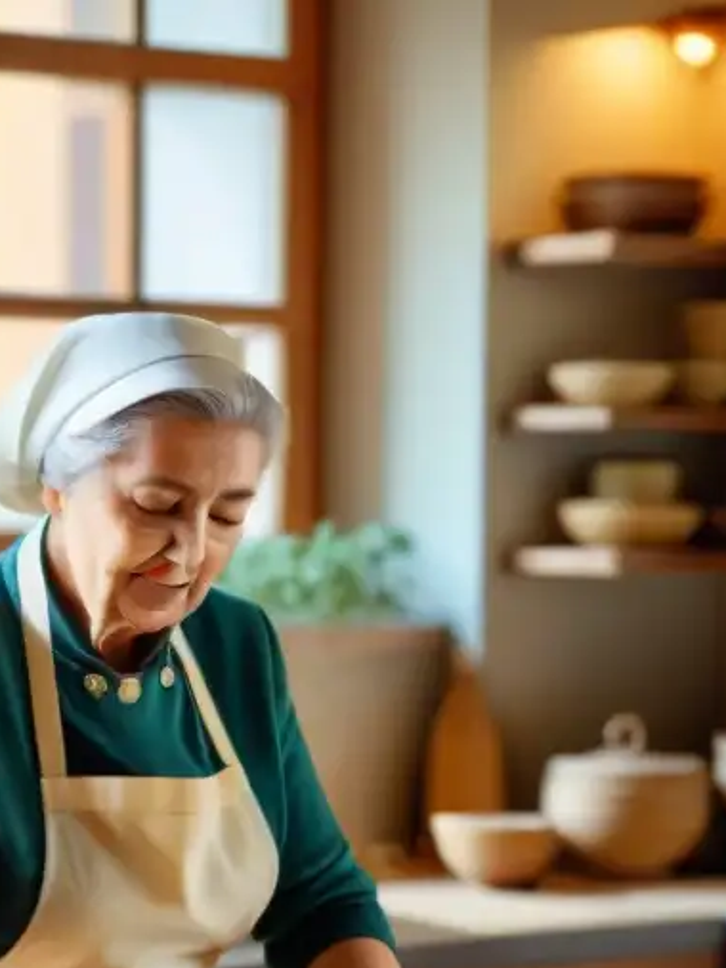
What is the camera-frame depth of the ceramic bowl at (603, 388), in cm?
451.6
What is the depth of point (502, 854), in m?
4.352
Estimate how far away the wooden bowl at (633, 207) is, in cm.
455.9
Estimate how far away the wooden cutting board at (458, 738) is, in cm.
459.4
